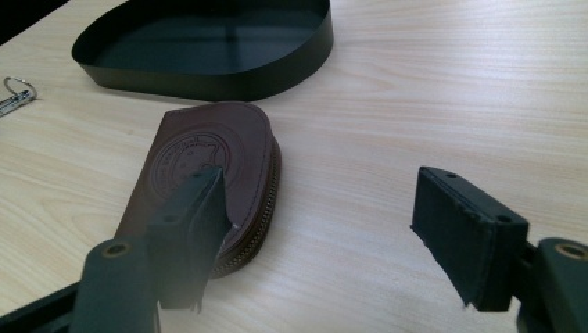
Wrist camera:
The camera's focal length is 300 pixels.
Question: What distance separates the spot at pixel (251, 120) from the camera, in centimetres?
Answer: 18.9 cm

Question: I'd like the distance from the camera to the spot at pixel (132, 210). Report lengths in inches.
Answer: 6.8 in

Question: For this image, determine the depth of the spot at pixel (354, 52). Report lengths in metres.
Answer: 0.262 m

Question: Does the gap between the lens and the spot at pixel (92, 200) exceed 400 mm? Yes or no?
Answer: no

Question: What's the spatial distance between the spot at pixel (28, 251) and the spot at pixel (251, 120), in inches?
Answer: 7.0 in

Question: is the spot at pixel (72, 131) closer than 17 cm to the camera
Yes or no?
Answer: no

